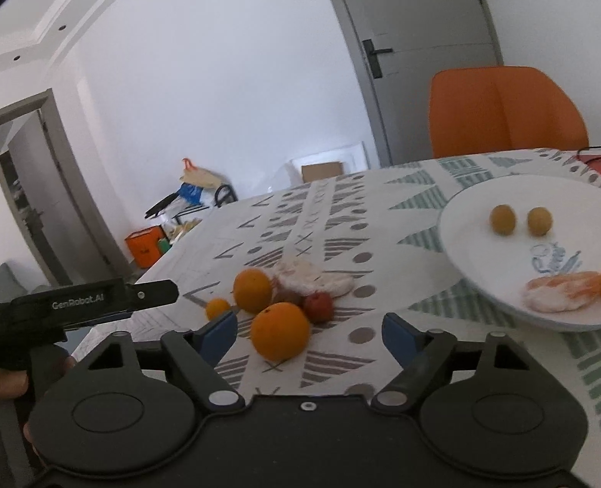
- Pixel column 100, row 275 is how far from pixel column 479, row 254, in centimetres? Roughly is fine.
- The 3D distance between pixel column 479, row 254 and pixel column 100, row 275 comes to 312 centimetres.
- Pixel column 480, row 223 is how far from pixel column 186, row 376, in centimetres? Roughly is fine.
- The 3D distance between pixel column 186, row 376 and pixel column 480, row 223 comes to 25 centimetres.
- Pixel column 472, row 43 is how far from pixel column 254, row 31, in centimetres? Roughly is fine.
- The 3D distance between pixel column 254, row 31 and pixel column 472, row 43 comes to 125 centimetres.
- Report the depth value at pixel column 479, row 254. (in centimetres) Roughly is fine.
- Seen from the camera, pixel column 479, row 254 lies at a depth of 19 centimetres.
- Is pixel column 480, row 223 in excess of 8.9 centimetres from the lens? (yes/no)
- yes
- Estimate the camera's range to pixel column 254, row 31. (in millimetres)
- The depth of pixel column 254, row 31 is 1338 millimetres.
